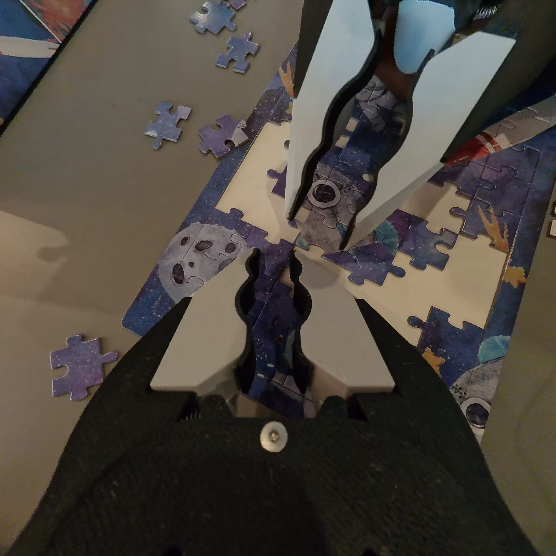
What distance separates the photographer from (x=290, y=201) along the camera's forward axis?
0.144 metres

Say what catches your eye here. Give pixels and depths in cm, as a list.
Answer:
- space jigsaw [192, 228]: 16.1 cm
- grey moon [204, 252]: 15.6 cm
- picture board [18, 45]: 17.8 cm

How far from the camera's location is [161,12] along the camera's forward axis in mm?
206

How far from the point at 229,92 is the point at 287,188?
0.365 feet

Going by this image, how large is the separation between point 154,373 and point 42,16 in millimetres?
303

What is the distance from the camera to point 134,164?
0.173 m

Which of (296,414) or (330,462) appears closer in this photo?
(330,462)

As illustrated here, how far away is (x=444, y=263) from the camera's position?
0.491 feet

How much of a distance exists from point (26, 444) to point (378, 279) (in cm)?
22.9

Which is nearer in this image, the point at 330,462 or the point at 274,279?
the point at 330,462

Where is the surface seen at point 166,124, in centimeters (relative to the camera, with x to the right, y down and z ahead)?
(-8.5, -11.8, 17.8)

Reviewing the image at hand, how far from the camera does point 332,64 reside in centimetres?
10.7

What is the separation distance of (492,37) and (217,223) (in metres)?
0.150

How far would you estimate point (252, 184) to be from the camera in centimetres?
16.7

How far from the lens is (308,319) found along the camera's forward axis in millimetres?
86

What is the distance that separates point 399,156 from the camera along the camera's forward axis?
10.9 centimetres

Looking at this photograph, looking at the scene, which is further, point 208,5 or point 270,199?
point 208,5

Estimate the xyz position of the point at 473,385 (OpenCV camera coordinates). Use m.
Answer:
(0.112, 0.061, 0.134)
